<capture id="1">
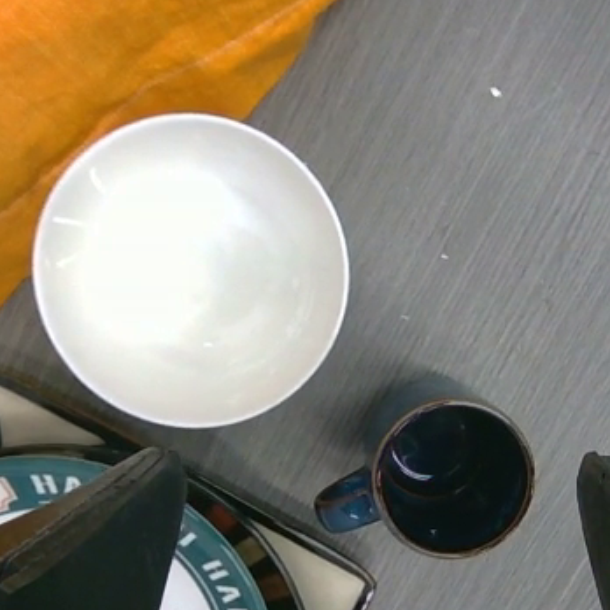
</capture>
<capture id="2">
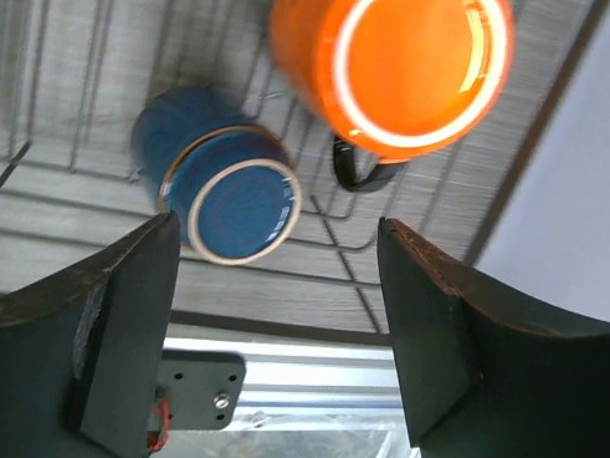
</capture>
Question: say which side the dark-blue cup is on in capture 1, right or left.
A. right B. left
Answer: A.

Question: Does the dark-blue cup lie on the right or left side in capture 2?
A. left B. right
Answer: A.

